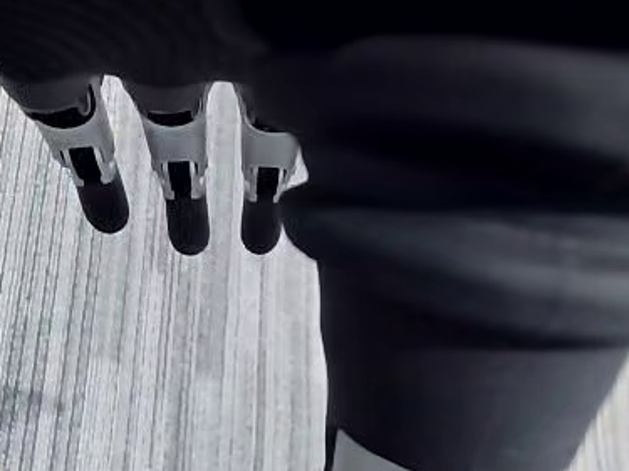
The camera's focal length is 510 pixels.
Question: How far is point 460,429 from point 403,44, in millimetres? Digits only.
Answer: 43

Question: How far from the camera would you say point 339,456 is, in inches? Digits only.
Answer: 2.7

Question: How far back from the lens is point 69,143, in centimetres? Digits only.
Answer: 13.1

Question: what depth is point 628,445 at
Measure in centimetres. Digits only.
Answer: 109.2

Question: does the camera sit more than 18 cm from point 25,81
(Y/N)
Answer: N.

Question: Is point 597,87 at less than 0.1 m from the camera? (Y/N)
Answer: Y.

